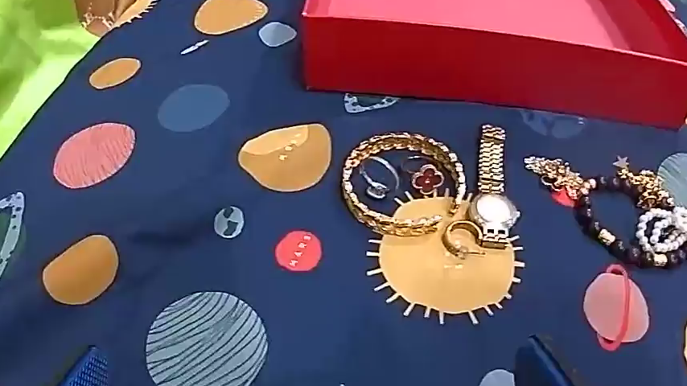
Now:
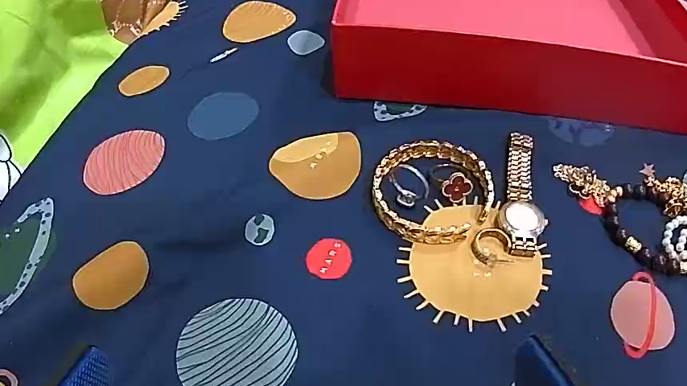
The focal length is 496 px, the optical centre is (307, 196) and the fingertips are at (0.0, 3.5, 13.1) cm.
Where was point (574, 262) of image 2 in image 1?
[547, 254]
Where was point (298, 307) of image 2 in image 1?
[267, 300]
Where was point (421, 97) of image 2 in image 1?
[392, 89]
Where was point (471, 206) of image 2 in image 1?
[442, 198]
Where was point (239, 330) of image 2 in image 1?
[209, 323]
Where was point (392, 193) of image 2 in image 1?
[362, 185]
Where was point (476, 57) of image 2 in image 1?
[449, 49]
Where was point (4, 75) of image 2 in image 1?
out of view
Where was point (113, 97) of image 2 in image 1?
[83, 90]
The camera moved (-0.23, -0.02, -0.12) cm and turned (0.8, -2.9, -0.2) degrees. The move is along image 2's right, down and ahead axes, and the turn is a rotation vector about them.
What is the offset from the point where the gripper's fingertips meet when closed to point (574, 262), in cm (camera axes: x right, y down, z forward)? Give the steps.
Match in image 1: (547, 254)
Lens distortion: too large to triangulate
Depth ≈ 20.3 cm
Right of the camera ≈ 12.3 cm
Down from the camera ≈ 3.0 cm
From the fingertips = (right, down, depth) - fingertips = (12.3, 3.0, 20.3) - (0.0, 3.5, 13.1) = (12.3, -0.5, 7.2) cm
Would closing now pinch that exact spot? no
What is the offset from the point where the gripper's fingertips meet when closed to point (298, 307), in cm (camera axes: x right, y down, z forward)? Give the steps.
Match in image 1: (267, 300)
Lens distortion: small
With the camera's turn undone = (267, 300) rotated by (-0.8, 2.9, 0.2) degrees = (292, 307)
Disparity in x = 292 - 298 = -6 px, too small to triangulate
Depth ≈ 20.0 cm
Right of the camera = (x - centre x) * depth / focal length = (298 - 307) * 20.0 / 496 = -0.4 cm
Down from the camera = (y - centre y) * depth / focal length = (307 - 196) * 20.0 / 496 = 4.5 cm
From the fingertips = (right, down, depth) - fingertips = (-0.4, 4.5, 20.0) - (0.0, 3.5, 13.1) = (-0.4, 1.0, 6.9) cm
Would closing now pinch that exact spot? no
